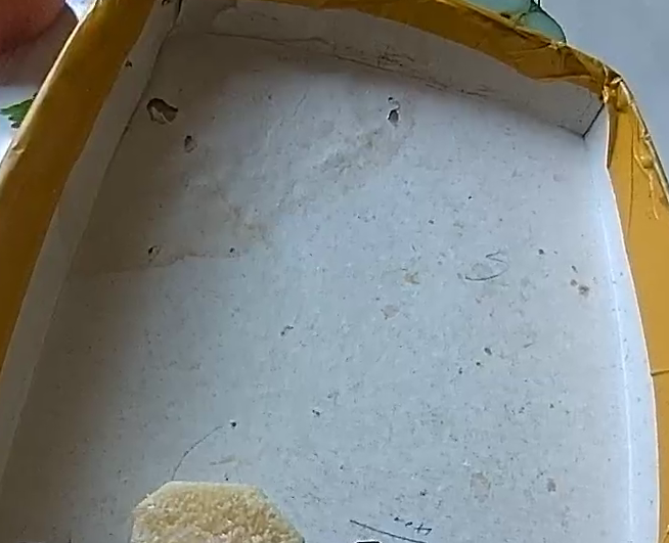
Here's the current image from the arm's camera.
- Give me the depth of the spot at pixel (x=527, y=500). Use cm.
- Around 16.7 centimeters
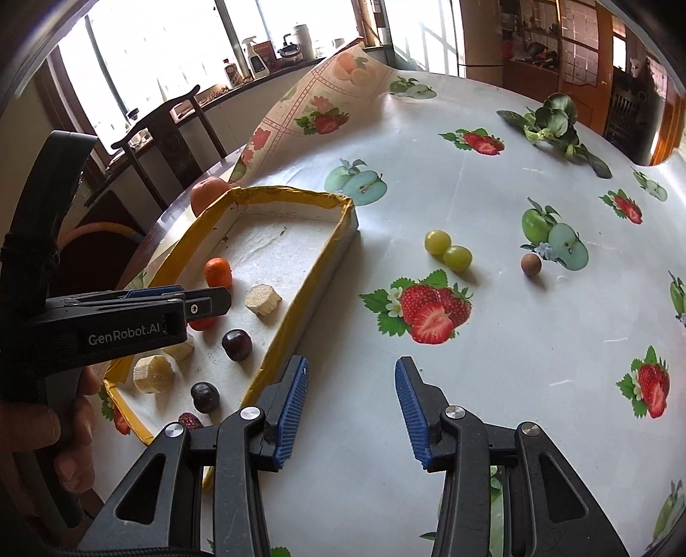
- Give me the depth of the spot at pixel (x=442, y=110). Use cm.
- Around 33.5 centimeters
